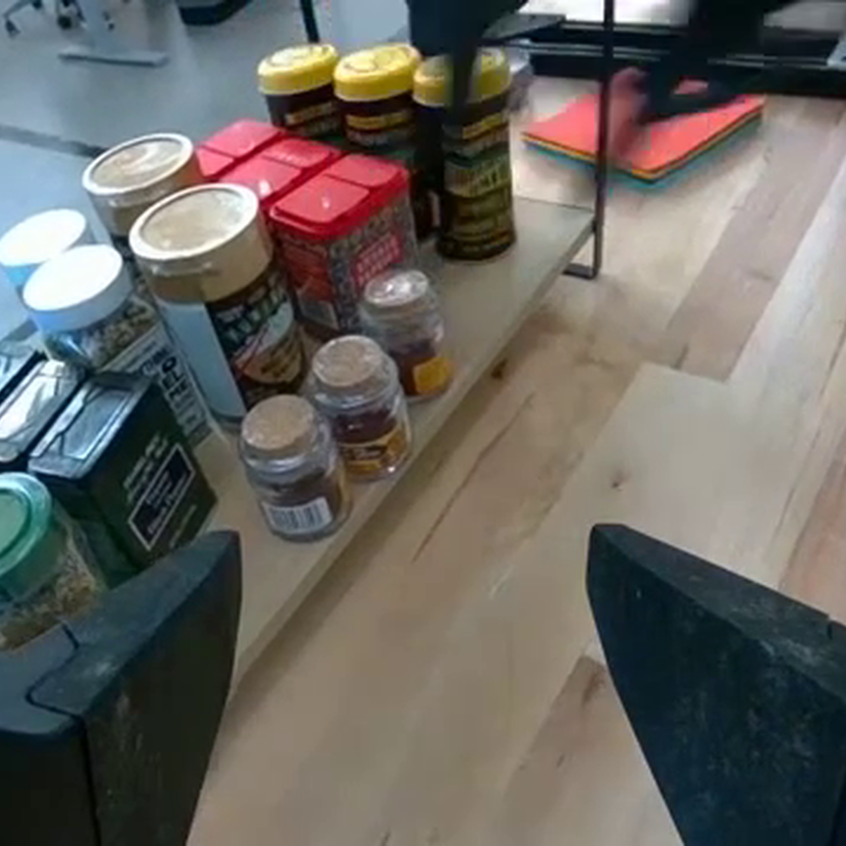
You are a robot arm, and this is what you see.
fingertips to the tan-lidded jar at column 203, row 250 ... 65 millimetres to the left, 18 millimetres up and 219 millimetres forward
